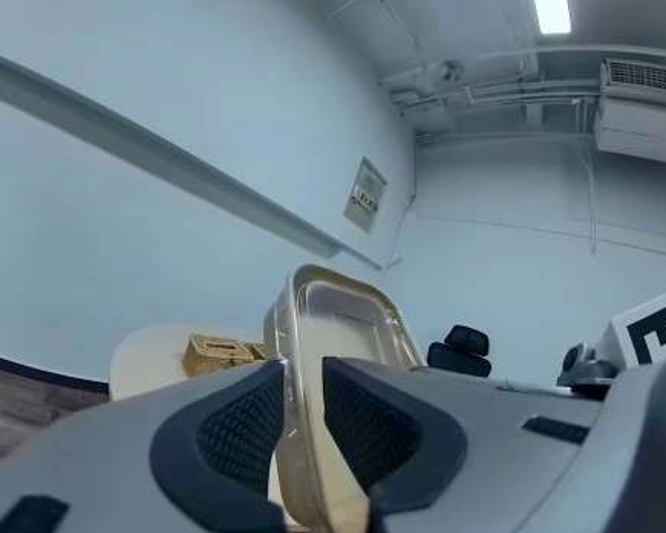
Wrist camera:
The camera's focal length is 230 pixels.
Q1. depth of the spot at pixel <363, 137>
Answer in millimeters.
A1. about 1719 millimeters

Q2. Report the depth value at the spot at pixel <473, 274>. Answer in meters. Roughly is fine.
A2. about 1.85 meters

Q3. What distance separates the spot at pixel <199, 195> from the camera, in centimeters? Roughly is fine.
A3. about 107 centimeters

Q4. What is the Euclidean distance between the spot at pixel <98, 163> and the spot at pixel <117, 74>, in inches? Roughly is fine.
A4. about 16 inches

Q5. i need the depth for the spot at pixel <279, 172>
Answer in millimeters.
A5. about 1251 millimeters

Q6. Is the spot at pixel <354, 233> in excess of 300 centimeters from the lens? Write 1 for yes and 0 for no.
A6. 0

